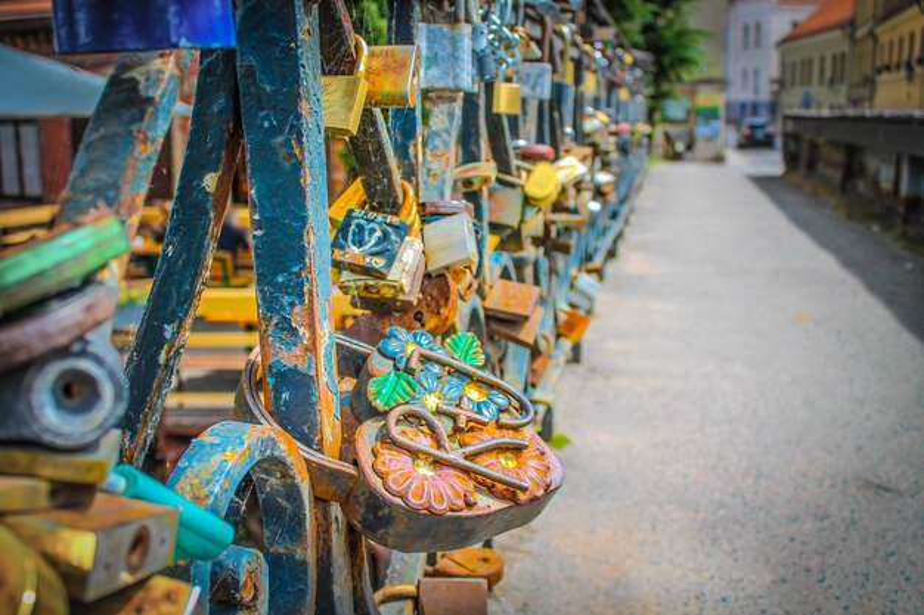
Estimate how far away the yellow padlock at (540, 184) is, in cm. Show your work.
Opposite edges: (542, 161), (542, 207)
True span ≈ 5.7 cm
Apparent span = 207 - 161 = 46 px
Focal length ≈ 890 px
Distance = focal length · true span / apparent span = 890 · 5.7 / 46 = 110.3 cm
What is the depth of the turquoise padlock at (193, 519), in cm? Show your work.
Opposite edges: (105, 481), (223, 552)
True span ≈ 5.1 cm
Apparent span = √((223 - 105)² + (552 - 481)²) = 138 px
Distance = focal length · true span / apparent span = 890 · 5.1 / 138 = 32.9 cm
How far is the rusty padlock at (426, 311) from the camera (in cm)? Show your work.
Opposite edges: (375, 325), (464, 272)
True span ≈ 8.0 cm
Apparent span = √((464 - 375)² + (325 - 272)²) = 104 px
Distance = focal length · true span / apparent span = 890 · 8.0 / 104 = 68.5 cm
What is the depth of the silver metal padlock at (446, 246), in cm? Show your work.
Opposite edges: (444, 216), (453, 267)
True span ≈ 3.9 cm
Apparent span = √((453 - 444)² + (267 - 216)²) = 52 px
Distance = focal length · true span / apparent span = 890 · 3.9 / 52 = 66.8 cm
